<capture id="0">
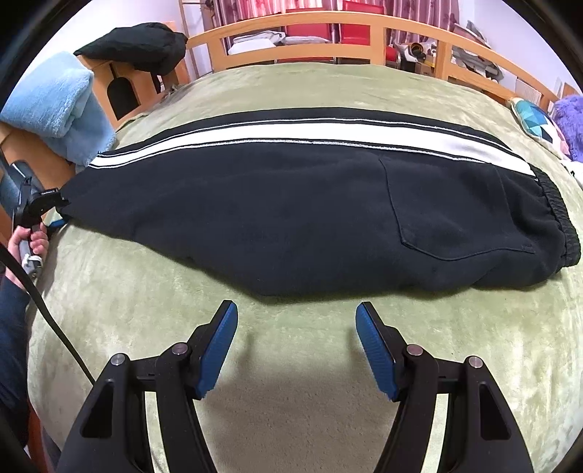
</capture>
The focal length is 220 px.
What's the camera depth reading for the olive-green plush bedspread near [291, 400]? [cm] It's roughly 12.7 cm from the lens.
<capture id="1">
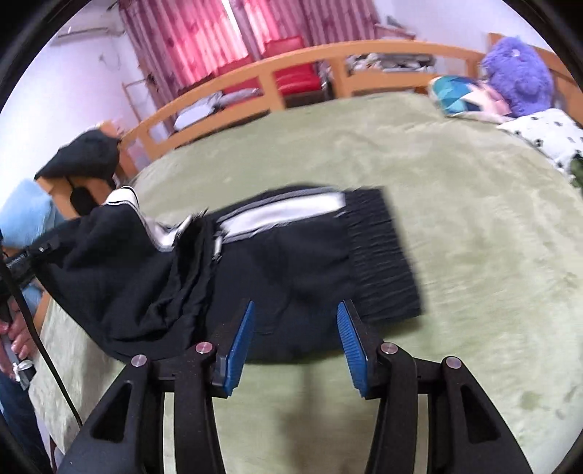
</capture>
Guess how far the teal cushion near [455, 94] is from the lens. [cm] 46.5 cm from the camera.
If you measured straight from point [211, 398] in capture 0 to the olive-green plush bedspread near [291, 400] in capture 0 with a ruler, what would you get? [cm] Straight line: 5.8 cm.
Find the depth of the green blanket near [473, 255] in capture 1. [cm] It's 21.0 cm away.
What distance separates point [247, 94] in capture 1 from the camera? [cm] Around 139.9 cm.
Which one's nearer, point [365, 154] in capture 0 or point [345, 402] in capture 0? I'd say point [345, 402] in capture 0.
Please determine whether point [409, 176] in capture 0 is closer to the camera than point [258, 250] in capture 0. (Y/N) N
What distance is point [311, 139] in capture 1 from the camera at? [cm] That's 54.4 cm.
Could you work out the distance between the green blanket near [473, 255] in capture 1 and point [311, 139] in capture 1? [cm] They're about 47.9 cm apart.
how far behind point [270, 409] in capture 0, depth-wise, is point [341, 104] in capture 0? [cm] It's 27.5 cm deeper.
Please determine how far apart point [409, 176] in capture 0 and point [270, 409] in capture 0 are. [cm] About 25.9 cm, straight-line.
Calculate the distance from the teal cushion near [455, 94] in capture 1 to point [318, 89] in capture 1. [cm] Roughly 109.2 cm.
